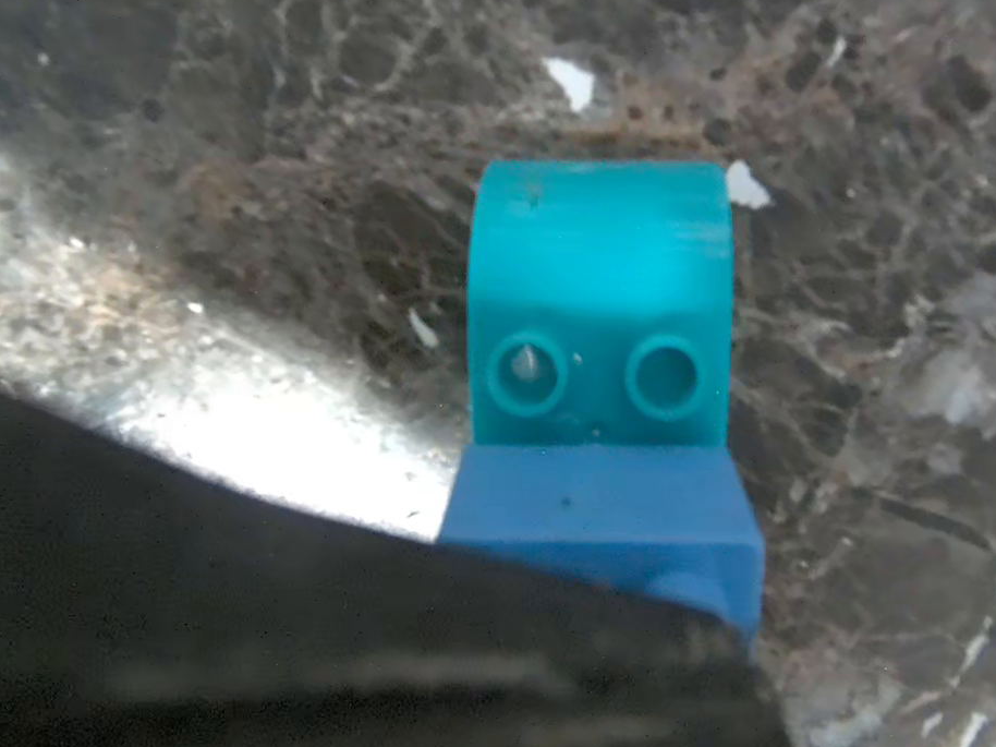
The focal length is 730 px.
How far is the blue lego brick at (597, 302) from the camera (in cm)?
8.5
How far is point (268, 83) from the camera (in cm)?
10.8
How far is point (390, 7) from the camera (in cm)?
10.6
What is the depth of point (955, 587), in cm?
11.1
